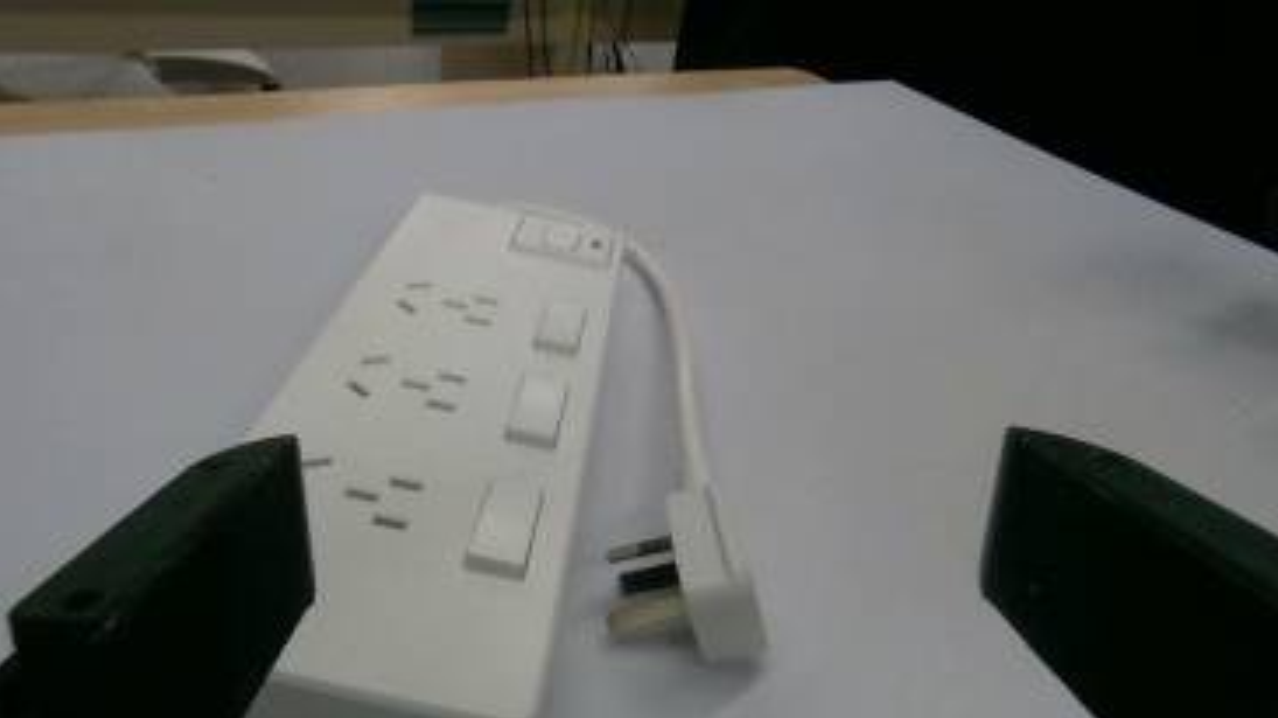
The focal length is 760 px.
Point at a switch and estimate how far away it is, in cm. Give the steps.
Position in the image: (498, 555)
Opposite edges: (478, 521), (532, 534)
Size in pixels = √((532 − 478)² + (534 − 521)²) = 56 px
True size ≈ 1.3 cm
Distance from the camera = focal length × true size ÷ size in pixels = 760 × 1.3 ÷ 56 = 17.6 cm
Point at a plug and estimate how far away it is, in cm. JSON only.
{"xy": [695, 590], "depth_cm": 17.2}
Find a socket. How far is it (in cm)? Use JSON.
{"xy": [435, 401], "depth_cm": 21.2}
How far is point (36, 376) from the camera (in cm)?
23.1
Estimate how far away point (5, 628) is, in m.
0.167
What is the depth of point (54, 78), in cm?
156.7
